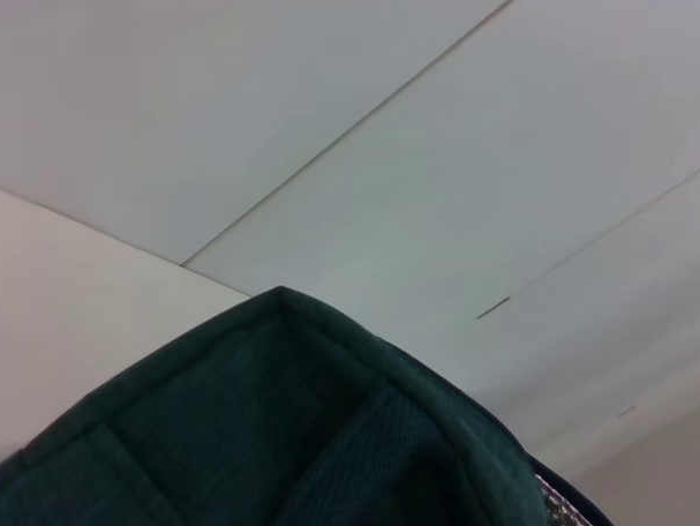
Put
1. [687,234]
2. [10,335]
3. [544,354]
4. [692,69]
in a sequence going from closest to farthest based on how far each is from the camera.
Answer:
[10,335] < [692,69] < [687,234] < [544,354]

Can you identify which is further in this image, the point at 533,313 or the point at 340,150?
the point at 533,313

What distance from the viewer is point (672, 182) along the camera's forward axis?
0.715m

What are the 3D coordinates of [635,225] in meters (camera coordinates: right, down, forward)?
(0.308, -0.040, 0.765)

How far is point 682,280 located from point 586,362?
0.203 metres

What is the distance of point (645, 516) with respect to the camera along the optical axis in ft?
5.430

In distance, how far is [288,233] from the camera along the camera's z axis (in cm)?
55.6

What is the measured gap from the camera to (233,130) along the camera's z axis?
449mm

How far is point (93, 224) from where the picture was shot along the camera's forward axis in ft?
1.545

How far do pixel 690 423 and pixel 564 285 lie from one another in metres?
1.042

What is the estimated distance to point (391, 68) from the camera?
455mm

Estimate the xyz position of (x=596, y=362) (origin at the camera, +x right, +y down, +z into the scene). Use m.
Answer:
(0.383, 0.155, 1.102)

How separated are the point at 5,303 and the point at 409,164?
29.9 cm

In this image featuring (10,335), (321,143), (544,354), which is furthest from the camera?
(544,354)

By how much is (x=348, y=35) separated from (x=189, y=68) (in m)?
0.096

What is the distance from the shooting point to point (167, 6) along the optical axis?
0.365 m

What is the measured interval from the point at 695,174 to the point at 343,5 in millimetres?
478

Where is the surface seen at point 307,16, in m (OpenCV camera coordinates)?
(-0.024, -0.140, 0.400)

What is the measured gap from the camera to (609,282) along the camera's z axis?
867mm

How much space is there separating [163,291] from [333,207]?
0.474 feet

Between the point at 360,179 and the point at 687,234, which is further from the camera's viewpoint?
the point at 687,234

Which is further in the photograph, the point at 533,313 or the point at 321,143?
the point at 533,313

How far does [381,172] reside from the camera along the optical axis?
1.754 feet
